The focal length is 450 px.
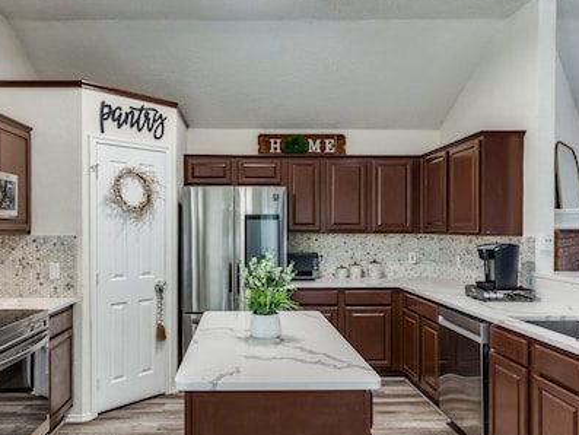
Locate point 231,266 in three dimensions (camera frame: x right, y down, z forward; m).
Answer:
(-0.55, 0.46, 4.15)

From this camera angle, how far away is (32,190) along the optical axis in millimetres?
3369

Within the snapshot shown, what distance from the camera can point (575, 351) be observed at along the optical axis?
87.1 inches

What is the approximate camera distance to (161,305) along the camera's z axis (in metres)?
3.86

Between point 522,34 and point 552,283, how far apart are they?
6.51ft

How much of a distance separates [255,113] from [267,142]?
0.34 meters

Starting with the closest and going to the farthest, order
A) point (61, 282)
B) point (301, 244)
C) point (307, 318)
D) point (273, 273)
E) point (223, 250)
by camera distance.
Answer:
point (273, 273)
point (307, 318)
point (61, 282)
point (223, 250)
point (301, 244)

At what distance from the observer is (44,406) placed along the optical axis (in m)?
2.70

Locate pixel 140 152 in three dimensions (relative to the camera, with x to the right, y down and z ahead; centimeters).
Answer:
(-128, -55, 376)

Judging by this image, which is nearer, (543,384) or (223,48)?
(543,384)

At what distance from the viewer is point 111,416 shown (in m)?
3.36

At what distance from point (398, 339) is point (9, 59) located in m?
4.36

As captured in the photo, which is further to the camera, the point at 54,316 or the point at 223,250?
the point at 223,250

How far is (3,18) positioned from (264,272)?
3.31 m

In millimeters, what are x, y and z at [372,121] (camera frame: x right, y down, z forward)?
(898, -1051, 5121)

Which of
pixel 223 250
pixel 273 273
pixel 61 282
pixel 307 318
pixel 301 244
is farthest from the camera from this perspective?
pixel 301 244

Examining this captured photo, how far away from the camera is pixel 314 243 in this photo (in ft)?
16.9

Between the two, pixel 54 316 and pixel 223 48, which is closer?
pixel 54 316

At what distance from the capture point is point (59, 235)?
3.35 meters

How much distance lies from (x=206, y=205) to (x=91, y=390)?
1.84 meters

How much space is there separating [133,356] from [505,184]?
331 centimetres

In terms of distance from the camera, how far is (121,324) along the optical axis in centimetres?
357

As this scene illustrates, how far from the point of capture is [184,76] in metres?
4.39
